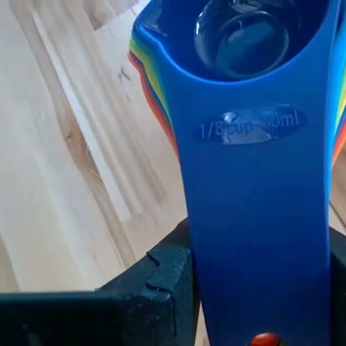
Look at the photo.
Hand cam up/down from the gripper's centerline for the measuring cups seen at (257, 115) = up
